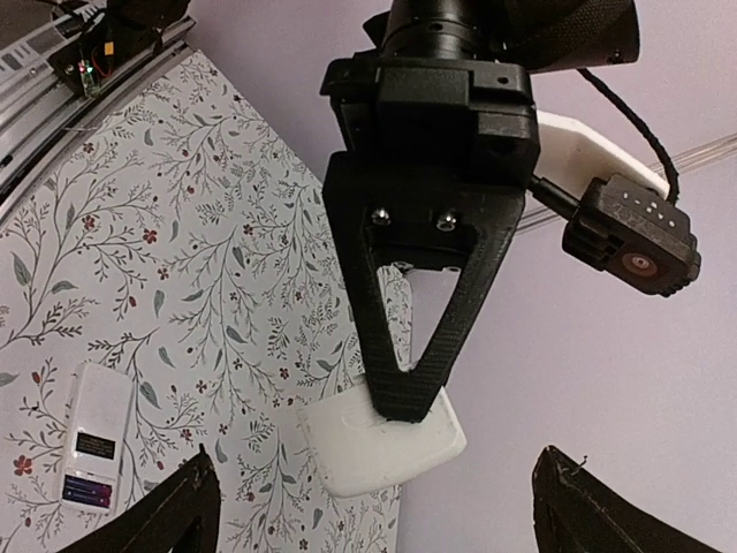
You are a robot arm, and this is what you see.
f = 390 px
Q1. Please report the distance between the lens and the surface at <181, 480>.
A1. Maybe 3.0 inches.

Q2. Can you tell how far the surface at <74, 346> is from the camera?
A2. 11.3 inches from the camera.

Q3. Camera-to-surface at <587, 205> range?
A3. Estimated at 4.8 inches.

Q4. the surface at <473, 365> or the surface at <408, 129> nearer to camera
A4. The surface at <408, 129>, I think.

